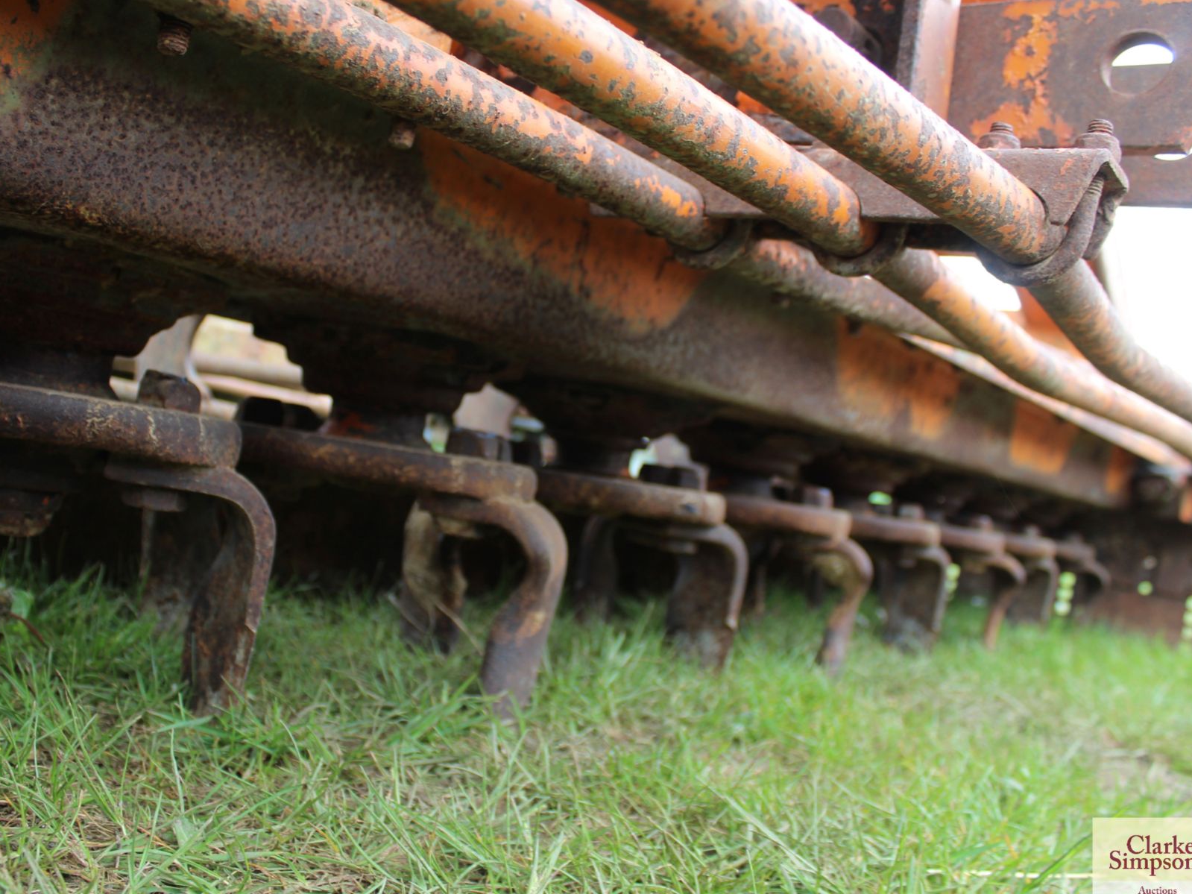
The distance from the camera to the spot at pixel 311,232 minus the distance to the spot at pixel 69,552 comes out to -35.6 cm.
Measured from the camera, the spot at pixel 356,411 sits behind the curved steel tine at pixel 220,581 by 20.7 cm.
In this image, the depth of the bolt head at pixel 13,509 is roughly 106.9 cm.
